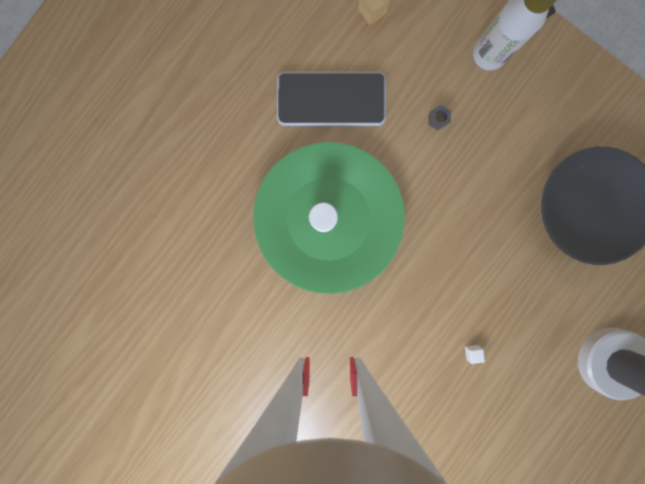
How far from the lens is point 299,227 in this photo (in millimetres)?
469

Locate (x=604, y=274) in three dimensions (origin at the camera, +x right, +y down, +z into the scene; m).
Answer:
(0.377, 0.044, 0.469)

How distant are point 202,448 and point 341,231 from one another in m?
0.351

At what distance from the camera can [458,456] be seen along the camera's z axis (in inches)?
18.69

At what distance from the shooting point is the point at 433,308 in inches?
18.60

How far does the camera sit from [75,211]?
0.477 m

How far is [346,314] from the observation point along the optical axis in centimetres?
47.4

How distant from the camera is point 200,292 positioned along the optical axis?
47.6cm

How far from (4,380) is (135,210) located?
0.296 metres

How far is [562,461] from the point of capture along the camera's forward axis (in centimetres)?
47.3

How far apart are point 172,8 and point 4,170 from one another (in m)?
0.317

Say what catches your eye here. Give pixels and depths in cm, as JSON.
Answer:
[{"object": "block", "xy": [475, 354], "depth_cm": 45.5}, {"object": "plate", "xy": [355, 231], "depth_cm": 46.8}, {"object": "cube", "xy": [373, 9], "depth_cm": 44.2}, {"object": "nut", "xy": [445, 115], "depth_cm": 46.0}, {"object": "cylinder", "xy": [323, 217], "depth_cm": 41.4}, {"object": "phone", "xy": [331, 99], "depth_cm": 46.2}]

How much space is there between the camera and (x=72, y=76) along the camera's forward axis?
1.557 feet

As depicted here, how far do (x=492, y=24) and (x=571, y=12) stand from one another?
113.6 centimetres

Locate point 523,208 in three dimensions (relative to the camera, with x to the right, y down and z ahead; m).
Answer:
(0.269, -0.045, 0.469)
